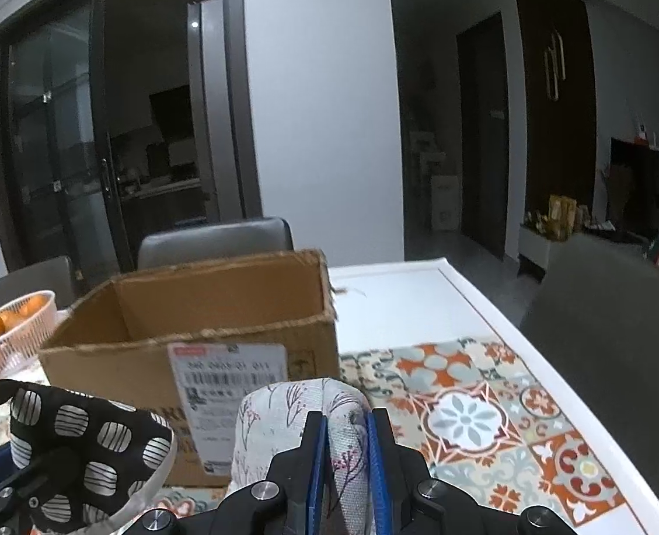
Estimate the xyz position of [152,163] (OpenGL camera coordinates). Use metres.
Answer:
(-1.888, 1.186, -3.448)

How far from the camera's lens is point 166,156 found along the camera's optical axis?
3.447 m

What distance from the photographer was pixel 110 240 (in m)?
1.576

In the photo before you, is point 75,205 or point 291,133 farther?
point 75,205

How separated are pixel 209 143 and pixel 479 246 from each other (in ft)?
8.220

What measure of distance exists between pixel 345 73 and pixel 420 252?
1.992 m

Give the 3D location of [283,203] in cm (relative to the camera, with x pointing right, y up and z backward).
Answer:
(-18.8, 26.3, -145.7)

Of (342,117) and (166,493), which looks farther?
(342,117)

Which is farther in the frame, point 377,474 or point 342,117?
point 342,117

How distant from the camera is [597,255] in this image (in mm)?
399

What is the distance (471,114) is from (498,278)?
1643 millimetres

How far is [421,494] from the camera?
6.8 centimetres

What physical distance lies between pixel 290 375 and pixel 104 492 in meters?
0.129

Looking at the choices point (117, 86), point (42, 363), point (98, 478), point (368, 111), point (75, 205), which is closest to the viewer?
point (98, 478)

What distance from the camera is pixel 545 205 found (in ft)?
7.309

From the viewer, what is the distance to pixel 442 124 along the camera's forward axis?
335.3 centimetres

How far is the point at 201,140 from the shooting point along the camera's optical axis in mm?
1585

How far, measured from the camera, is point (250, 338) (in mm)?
199

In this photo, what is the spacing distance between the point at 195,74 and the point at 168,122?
206.6cm

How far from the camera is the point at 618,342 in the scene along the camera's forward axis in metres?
0.321

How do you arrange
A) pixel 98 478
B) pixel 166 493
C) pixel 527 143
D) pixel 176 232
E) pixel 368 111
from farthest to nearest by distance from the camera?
pixel 527 143 → pixel 368 111 → pixel 176 232 → pixel 166 493 → pixel 98 478

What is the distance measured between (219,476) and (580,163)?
285.2 cm

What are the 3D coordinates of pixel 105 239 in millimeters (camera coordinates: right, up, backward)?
(-1129, 184, -1576)
